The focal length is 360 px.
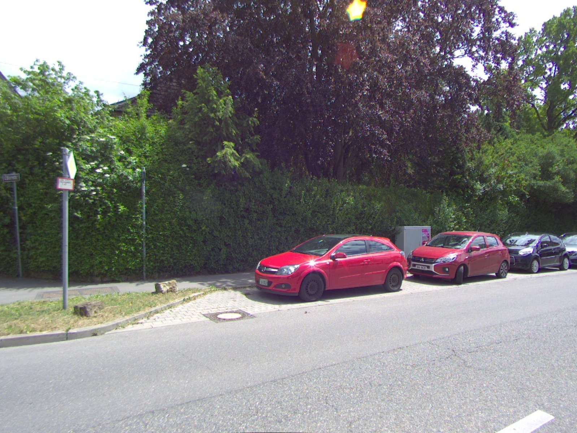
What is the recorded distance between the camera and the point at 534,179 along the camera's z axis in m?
20.5

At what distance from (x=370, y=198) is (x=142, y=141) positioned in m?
9.16

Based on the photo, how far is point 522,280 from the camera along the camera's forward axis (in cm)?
1081

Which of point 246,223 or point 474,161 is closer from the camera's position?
point 246,223

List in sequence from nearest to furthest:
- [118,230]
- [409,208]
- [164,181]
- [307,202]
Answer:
[118,230] → [164,181] → [307,202] → [409,208]

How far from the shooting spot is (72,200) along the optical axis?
9.14 meters

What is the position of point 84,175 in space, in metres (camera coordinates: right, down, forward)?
(-5.44, -1.05, 9.27)

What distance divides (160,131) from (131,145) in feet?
3.57

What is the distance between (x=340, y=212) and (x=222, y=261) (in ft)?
16.9

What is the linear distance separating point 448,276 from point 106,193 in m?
10.4

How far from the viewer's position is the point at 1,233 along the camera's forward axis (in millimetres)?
9826

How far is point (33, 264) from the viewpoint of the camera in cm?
966

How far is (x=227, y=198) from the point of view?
11.3 meters

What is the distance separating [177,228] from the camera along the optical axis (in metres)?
10.4

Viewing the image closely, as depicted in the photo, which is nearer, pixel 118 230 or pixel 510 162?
pixel 118 230

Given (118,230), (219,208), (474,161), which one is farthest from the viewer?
(474,161)

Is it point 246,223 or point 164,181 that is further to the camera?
point 246,223

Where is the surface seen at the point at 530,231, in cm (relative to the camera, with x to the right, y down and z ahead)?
(1441, 85, 2183)

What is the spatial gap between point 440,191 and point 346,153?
5338mm

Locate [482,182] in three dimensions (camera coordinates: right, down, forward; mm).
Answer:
(10071, -1698, 18911)

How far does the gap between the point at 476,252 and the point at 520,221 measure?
12.1 metres

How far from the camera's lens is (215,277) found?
10.1 metres

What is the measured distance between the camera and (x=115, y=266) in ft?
31.1
